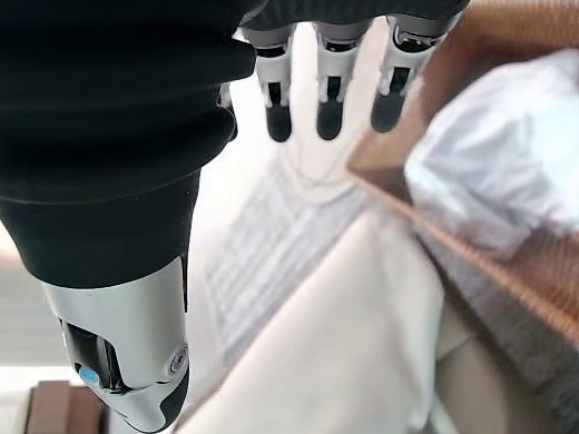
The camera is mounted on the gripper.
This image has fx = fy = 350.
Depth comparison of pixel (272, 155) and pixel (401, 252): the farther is pixel (272, 155).
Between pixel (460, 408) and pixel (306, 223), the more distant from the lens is pixel (306, 223).
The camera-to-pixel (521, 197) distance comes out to 0.383 m.
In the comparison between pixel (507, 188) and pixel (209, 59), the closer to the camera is pixel (209, 59).
